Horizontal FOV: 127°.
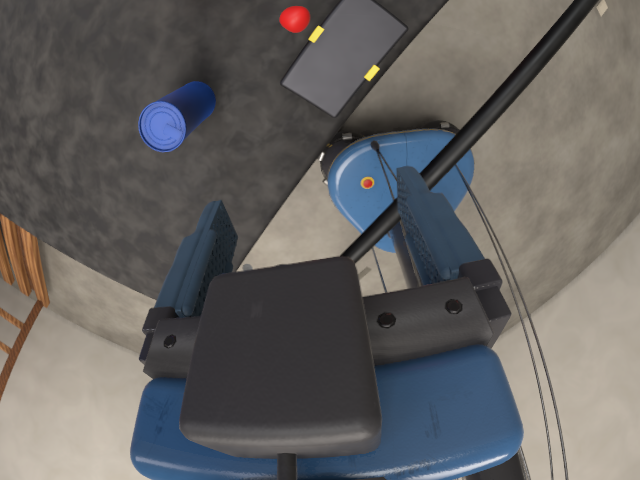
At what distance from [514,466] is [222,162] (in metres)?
0.844

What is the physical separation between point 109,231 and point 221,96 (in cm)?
41.7

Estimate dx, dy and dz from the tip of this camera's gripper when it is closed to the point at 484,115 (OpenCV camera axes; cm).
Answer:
(18.2, -11.4, 9.9)

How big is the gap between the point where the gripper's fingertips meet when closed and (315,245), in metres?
1.370

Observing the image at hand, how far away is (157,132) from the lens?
295 millimetres

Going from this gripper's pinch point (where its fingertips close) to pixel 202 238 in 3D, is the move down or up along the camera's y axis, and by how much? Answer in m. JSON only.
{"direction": "down", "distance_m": 0.019}

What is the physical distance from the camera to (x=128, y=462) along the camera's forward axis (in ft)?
5.244

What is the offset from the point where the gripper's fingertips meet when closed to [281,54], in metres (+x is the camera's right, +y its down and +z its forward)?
(-0.050, -0.246, 0.196)

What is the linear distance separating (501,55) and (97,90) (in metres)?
1.373

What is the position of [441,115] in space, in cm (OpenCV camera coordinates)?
(51.8, -53.1, 107.7)

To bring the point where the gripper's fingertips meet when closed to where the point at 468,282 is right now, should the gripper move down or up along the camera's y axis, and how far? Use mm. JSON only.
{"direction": "down", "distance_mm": 32}

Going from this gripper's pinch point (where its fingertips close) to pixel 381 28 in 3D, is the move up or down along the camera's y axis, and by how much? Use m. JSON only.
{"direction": "up", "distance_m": 0.265}

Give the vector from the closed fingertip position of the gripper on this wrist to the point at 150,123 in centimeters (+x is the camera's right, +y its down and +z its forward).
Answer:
(-19.9, -12.0, 12.9)

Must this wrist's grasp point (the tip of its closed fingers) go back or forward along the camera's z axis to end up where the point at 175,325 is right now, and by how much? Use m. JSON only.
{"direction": "back", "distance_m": 0.080}

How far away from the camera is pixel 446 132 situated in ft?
2.886

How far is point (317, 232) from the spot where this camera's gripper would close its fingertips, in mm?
1312

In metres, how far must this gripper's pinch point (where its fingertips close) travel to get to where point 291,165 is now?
0.336

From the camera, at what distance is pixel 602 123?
39.65 inches

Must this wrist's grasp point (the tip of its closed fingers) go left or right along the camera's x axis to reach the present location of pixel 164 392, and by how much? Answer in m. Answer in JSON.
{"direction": "left", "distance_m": 0.035}

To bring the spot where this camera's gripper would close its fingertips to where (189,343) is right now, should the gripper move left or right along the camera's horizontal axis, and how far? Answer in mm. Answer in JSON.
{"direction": "left", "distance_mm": 32}
